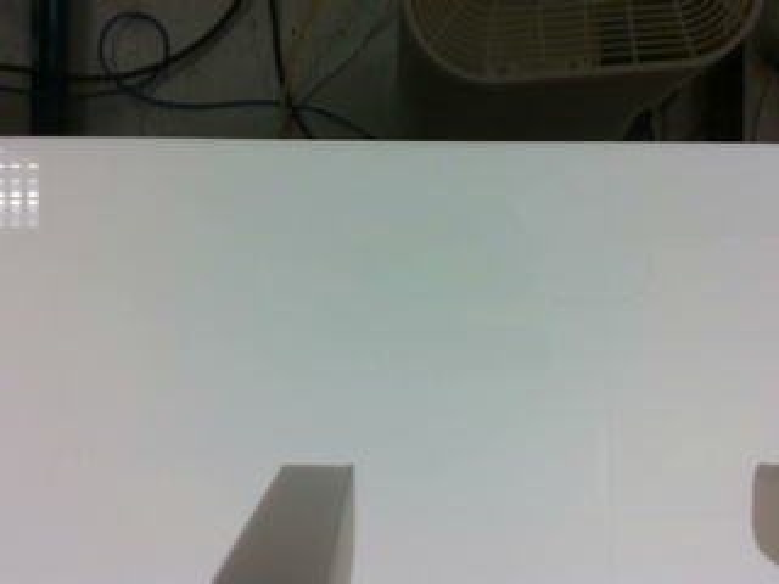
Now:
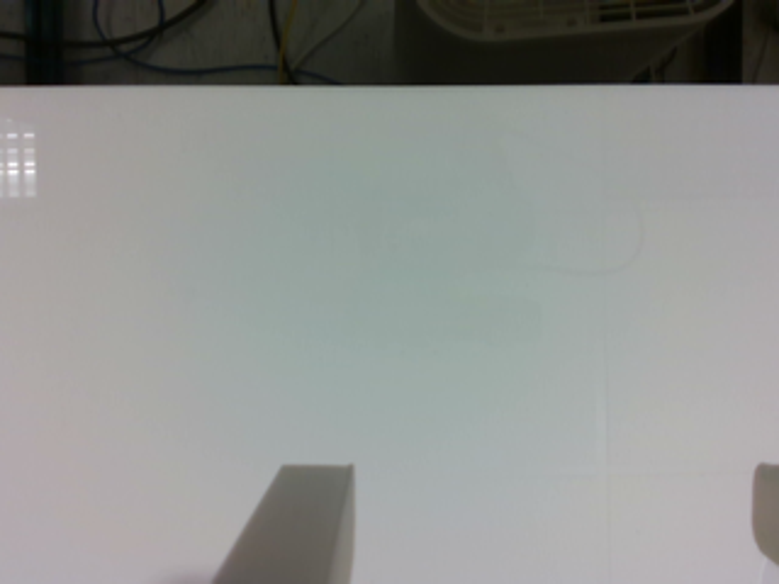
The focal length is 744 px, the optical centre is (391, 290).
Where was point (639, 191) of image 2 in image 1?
[642, 258]
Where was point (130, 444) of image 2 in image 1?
[123, 510]
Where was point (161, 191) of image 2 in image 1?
[161, 253]
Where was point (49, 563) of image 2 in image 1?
out of view
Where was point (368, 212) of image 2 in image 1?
[369, 277]
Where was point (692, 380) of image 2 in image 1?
[697, 451]
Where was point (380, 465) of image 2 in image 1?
[379, 535]
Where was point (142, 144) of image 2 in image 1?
[142, 206]
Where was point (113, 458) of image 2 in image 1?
[105, 525]
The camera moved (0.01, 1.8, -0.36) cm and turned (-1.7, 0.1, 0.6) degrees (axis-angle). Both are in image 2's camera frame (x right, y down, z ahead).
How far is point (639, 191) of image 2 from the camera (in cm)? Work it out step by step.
In image 1: (642, 258)
Lens distortion: small
Without the rotation = (642, 258) rotated by (1.7, -0.1, -0.6) degrees = (641, 233)
Parallax in y = 233 - 191 = 42 px
Pixels from centre = 233 - 290 = -57 px
Depth = (focal length × move down - pixels from centre × move ahead) / parallax = (744 × 1.8 - (-57) × (-0.36)) / 42 = (1339.2 - 20.52) / 42 = 1318.68 / 42 = 31.4 cm
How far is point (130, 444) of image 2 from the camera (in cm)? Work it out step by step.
In image 1: (123, 510)
Lens distortion: small
Without the rotation = (123, 510) rotated by (1.7, -0.1, -0.6) degrees = (126, 489)
Parallax in y = 489 - 444 = 45 px
Pixels from centre = 489 - 290 = 199 px
Depth = (focal length × move down - pixels from centre × move ahead) / parallax = (744 × 1.8 - 199 × (-0.36)) / 45 = (1339.2 - (-71.64)) / 45 = 1410.84 / 45 = 31.4 cm
